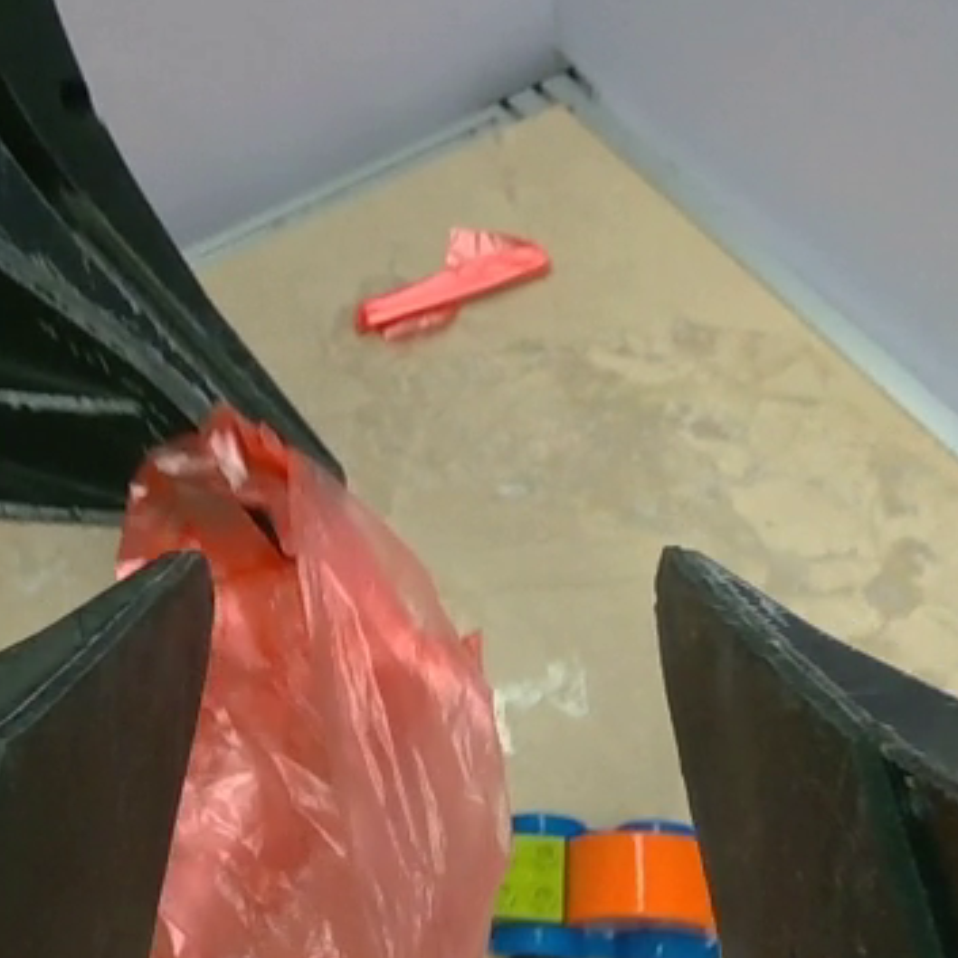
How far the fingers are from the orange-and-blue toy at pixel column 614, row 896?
roughly 0.305 m

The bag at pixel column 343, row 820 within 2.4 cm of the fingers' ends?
no

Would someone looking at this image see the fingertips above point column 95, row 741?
yes

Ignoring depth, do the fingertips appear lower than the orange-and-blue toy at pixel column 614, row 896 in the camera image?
no

